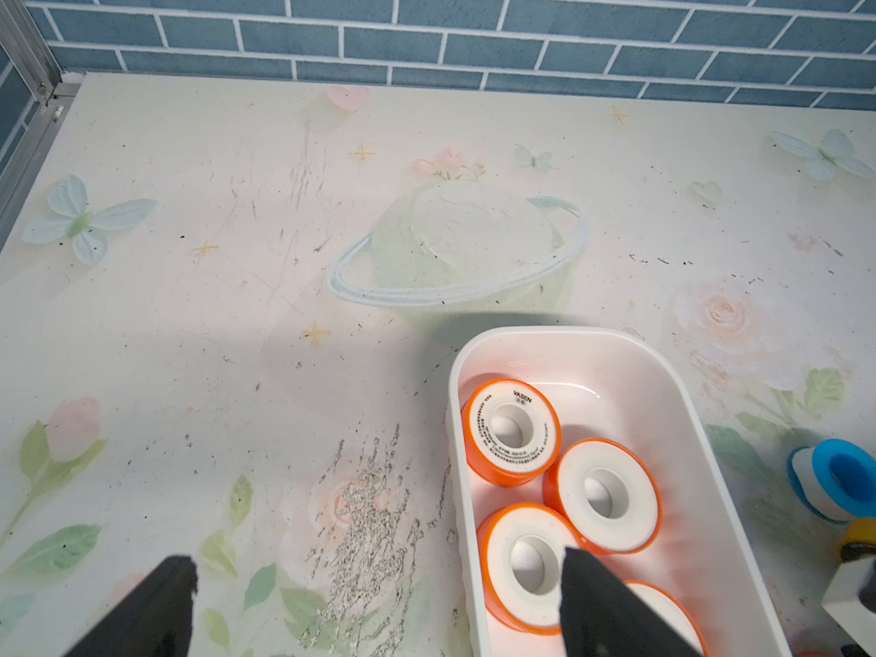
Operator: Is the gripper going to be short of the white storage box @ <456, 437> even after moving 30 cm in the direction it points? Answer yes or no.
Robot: No
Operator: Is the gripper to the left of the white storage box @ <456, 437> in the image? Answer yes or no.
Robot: Yes
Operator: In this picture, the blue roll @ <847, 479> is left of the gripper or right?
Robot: right
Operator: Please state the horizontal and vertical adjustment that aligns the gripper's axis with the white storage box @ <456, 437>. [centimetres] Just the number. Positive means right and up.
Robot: [5.2, -9.8]
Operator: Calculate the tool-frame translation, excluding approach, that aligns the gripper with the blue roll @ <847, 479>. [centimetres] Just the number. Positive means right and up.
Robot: [35.9, -16.0]
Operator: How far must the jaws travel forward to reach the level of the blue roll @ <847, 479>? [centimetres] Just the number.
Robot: 17.2
